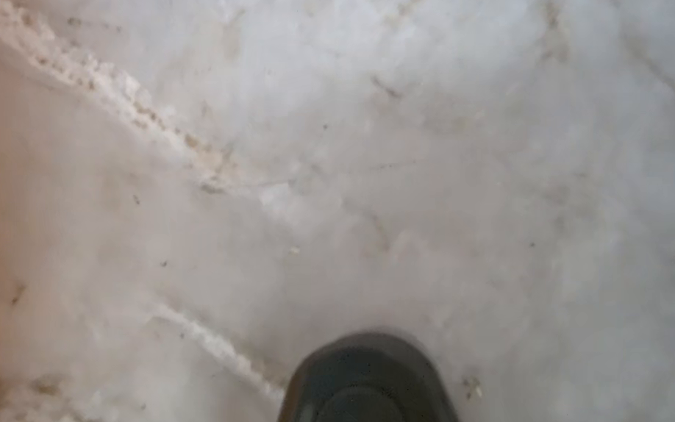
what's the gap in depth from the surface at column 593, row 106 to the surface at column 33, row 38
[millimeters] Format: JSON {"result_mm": 33}
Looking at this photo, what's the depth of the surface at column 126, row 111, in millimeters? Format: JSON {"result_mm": 131}
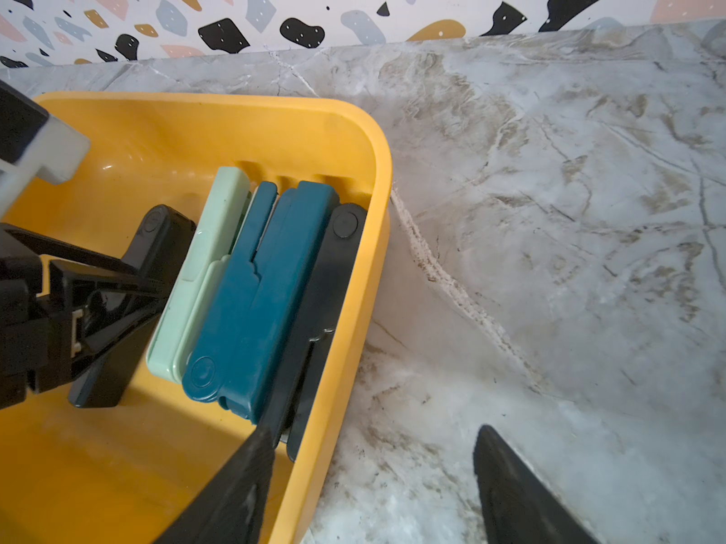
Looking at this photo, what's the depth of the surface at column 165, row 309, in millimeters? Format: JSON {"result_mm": 201}
